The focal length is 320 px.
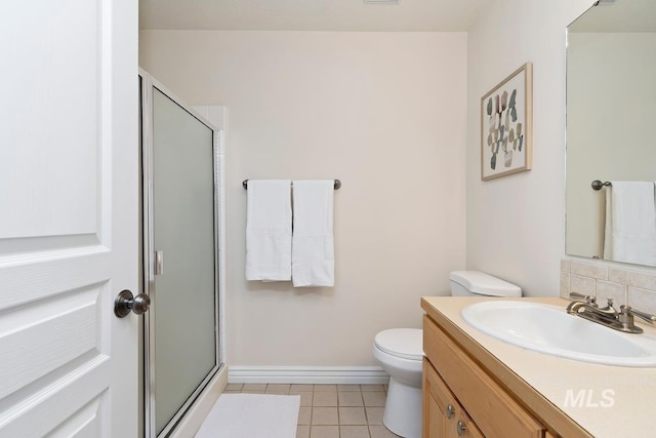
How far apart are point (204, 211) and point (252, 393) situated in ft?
3.73

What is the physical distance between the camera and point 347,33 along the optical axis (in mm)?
2016

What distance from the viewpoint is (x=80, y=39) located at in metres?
0.67

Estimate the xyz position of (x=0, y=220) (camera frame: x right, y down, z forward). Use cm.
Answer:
(-53, 0, 51)

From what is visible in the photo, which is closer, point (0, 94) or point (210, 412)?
point (0, 94)

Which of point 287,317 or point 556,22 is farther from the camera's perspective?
point 287,317

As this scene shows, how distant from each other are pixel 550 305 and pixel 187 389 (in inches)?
64.1

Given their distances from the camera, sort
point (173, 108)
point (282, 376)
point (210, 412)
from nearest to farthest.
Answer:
point (173, 108) < point (210, 412) < point (282, 376)

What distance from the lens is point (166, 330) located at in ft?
4.51

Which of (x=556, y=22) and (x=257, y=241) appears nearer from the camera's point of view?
(x=556, y=22)

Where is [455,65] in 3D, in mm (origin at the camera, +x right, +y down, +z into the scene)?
(820, -987, 2027)

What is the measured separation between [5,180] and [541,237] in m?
1.64

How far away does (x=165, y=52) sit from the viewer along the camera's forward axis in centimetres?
203

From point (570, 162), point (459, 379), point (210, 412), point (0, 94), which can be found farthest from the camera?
point (210, 412)

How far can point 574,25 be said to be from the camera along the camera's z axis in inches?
44.7

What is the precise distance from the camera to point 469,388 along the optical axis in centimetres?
81

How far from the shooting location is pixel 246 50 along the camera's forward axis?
2.03 m

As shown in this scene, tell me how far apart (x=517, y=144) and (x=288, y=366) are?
1.82 metres

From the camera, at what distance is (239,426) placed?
1614mm

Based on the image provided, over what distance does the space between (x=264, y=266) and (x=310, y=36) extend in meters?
1.49

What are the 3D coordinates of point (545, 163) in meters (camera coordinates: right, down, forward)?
(0.89, -0.23, 1.29)

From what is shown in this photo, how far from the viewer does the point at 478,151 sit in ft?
6.25

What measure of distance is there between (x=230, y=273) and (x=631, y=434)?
1.93m
